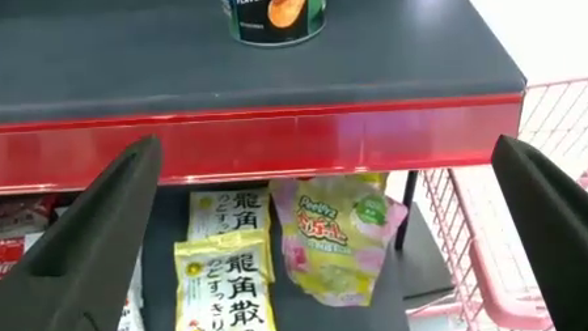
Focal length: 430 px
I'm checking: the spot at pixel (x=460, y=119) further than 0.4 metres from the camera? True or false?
False.
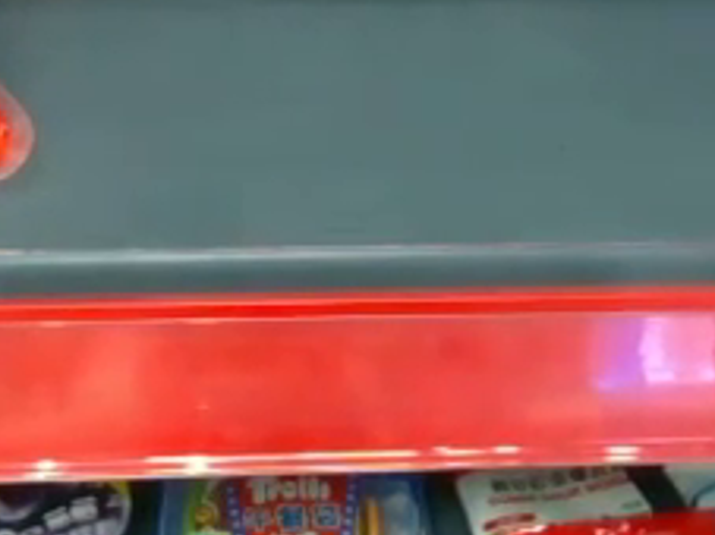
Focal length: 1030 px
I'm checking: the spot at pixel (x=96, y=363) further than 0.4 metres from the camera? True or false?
False.
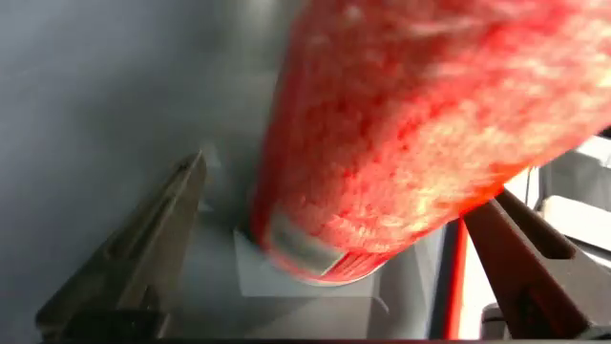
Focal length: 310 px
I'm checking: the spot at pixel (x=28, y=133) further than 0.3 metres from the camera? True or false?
False.
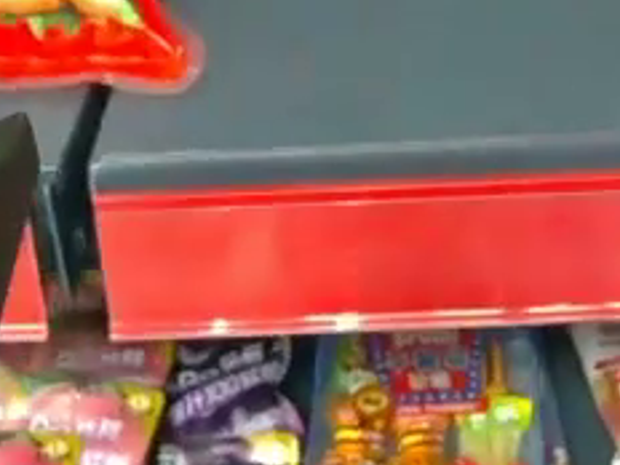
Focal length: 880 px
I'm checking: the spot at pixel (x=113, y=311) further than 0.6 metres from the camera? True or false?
False.
